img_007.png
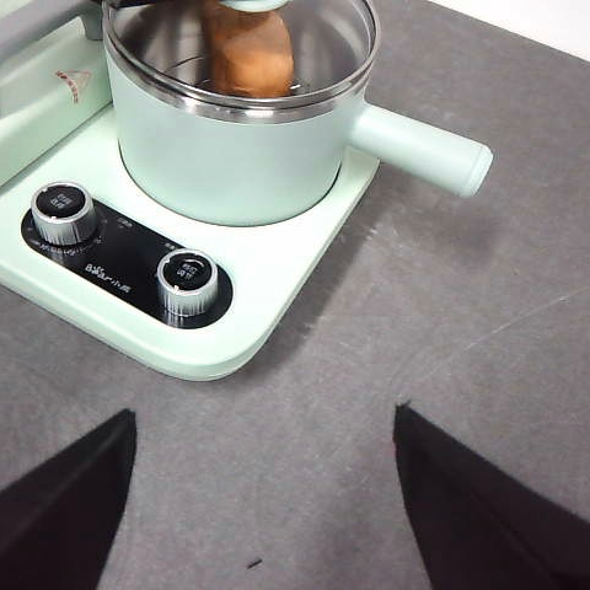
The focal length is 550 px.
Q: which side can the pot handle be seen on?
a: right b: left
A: a
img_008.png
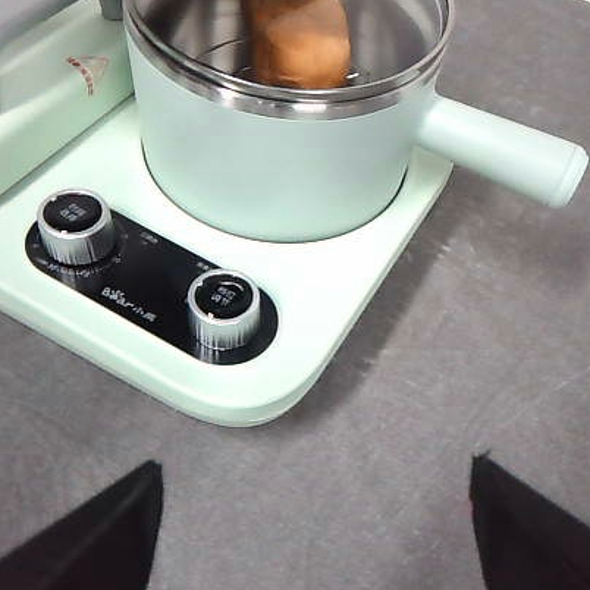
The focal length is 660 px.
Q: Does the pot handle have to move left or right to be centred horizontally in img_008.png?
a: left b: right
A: a
